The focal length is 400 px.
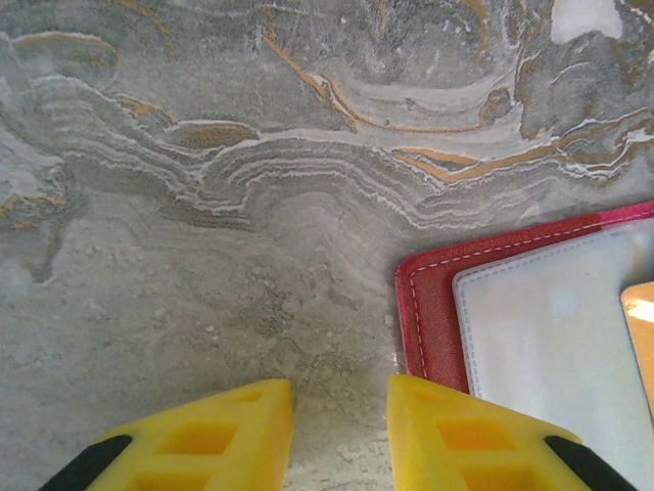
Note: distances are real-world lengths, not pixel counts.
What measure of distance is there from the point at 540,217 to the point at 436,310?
0.123 feet

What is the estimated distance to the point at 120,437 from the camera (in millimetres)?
63

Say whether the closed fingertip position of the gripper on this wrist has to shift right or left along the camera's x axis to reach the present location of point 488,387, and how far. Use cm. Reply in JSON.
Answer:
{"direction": "right", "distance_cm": 3.9}

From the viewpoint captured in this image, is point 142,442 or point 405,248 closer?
point 142,442

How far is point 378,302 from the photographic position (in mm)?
95

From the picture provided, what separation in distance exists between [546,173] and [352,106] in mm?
54

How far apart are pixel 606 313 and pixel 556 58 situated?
69mm

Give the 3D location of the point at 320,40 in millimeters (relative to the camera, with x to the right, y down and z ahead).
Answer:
(-2, -42, 82)

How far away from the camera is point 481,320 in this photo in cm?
10.1

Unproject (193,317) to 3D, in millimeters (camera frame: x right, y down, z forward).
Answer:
(-29, 15, 84)

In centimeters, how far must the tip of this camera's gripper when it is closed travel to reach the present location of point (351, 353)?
1.0

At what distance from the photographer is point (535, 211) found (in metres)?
0.10

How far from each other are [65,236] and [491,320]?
0.320 ft

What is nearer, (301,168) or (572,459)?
(572,459)

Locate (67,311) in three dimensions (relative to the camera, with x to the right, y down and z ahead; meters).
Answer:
(-0.052, 0.013, 0.078)

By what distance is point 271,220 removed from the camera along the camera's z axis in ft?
0.28

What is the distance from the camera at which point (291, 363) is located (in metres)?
0.09

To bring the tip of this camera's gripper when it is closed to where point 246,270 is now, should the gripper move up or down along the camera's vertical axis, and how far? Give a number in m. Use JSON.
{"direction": "up", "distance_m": 0.030}

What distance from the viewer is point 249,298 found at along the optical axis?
0.09 m

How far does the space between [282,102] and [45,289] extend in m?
0.06

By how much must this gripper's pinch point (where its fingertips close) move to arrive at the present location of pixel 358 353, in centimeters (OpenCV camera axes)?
(0.5, -0.9, 0.3)

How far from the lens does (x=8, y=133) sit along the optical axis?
71mm

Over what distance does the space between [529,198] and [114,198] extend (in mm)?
95

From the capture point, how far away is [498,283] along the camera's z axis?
3.99 inches
